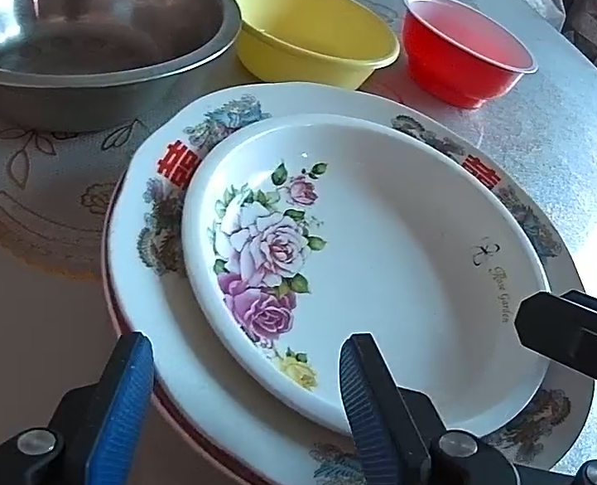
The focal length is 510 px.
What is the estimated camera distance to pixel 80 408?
0.282 feet

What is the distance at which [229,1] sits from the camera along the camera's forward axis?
0.834ft

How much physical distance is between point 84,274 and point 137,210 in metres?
0.05

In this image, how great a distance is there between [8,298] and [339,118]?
0.536 ft

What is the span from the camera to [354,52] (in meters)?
0.33

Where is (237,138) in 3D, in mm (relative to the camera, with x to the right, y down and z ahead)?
(-24, -41, 198)

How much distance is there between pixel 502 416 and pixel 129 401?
12.0 cm

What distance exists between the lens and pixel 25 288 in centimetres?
17.3

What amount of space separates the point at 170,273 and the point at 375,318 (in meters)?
0.08

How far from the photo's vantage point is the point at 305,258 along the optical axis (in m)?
0.20

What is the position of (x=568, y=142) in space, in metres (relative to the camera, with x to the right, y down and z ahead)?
(0.240, -0.083, 0.397)

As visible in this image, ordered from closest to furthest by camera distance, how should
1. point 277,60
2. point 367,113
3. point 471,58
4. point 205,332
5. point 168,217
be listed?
point 205,332, point 168,217, point 367,113, point 277,60, point 471,58

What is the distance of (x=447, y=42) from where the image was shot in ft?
1.03

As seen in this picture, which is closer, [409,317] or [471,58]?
[409,317]

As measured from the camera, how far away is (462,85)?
1.114ft

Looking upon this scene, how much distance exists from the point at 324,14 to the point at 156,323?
280mm

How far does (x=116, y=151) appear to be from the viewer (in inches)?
9.16

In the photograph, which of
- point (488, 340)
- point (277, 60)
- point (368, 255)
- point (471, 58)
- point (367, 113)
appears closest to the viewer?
point (488, 340)

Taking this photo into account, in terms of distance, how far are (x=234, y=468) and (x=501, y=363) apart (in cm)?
11.0

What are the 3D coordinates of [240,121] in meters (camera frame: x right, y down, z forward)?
(-0.025, -0.052, 0.213)

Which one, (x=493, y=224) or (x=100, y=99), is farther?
(x=493, y=224)

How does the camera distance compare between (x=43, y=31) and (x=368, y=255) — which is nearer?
(x=368, y=255)

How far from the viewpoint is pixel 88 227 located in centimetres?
20.0
